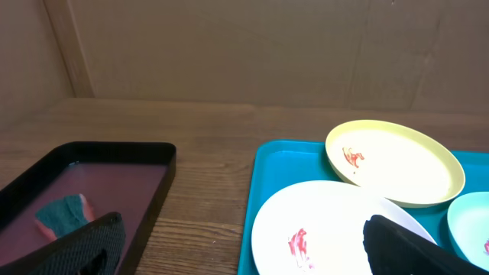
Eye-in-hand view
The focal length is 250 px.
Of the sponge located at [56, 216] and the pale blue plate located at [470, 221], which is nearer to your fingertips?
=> the sponge
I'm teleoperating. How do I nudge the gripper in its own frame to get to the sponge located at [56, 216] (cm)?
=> 20.5 cm left, 12.2 cm down, 13.2 cm forward
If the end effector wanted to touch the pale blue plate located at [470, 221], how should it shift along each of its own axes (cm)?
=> 26.5 cm right, 14.3 cm down, 14.6 cm forward
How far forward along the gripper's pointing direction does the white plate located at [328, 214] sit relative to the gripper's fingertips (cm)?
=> about 16.5 cm
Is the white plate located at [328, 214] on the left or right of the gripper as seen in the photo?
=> right
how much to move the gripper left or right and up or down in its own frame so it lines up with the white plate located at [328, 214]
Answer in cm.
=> 10.5 cm right, 14.9 cm down
